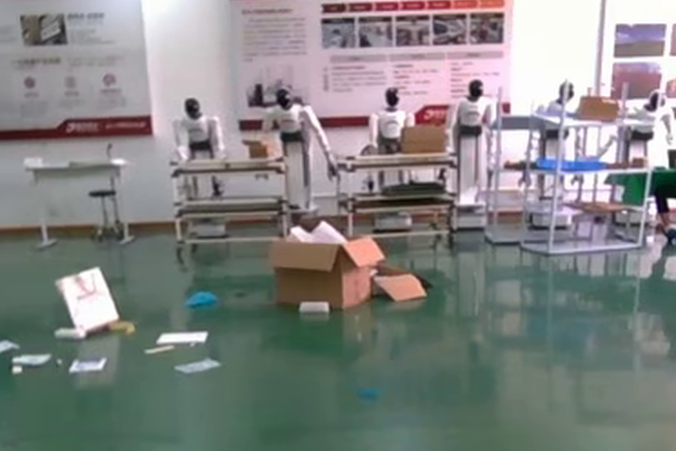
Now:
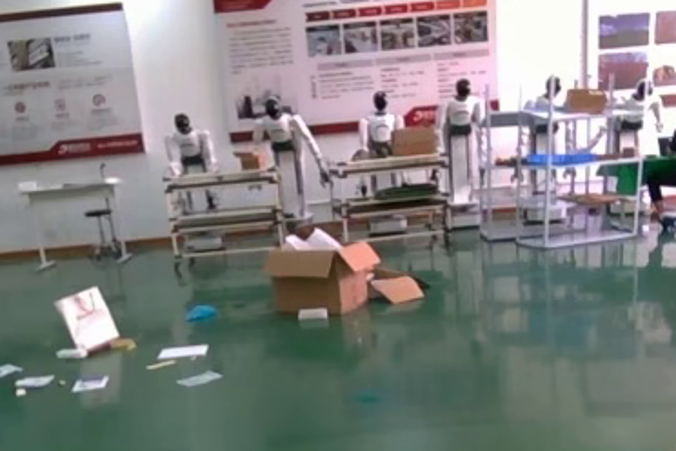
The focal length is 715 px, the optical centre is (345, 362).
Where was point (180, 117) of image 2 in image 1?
[191, 101]
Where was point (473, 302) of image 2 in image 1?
[473, 304]
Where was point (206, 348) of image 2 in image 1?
[205, 335]
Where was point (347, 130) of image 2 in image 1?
[358, 124]
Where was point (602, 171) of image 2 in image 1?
[610, 180]
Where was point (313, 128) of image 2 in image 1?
[323, 120]
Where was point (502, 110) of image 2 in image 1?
[513, 113]
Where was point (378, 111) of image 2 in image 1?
[390, 107]
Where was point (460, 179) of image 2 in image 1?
[468, 179]
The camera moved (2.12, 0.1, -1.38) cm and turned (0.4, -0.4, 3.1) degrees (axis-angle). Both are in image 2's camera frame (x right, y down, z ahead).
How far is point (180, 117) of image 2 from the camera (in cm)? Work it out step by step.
Match in image 1: (191, 101)
Lens distortion: small
Without the rotation = (191, 101) rotated by (-0.4, 0.4, -3.1) degrees = (183, 116)
Shift in x = 183 − 180 = 3 px, too small to triangulate
Depth by eye ≈ 607.1 cm
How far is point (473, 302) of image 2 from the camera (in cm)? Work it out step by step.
Match in image 1: (473, 304)
Lens distortion: small
Without the rotation = (473, 304) rotated by (-0.4, 0.4, -3.1) degrees = (475, 302)
Shift in x = 475 − 473 = 2 px, too small to triangulate
Depth by eye ≈ 469.4 cm
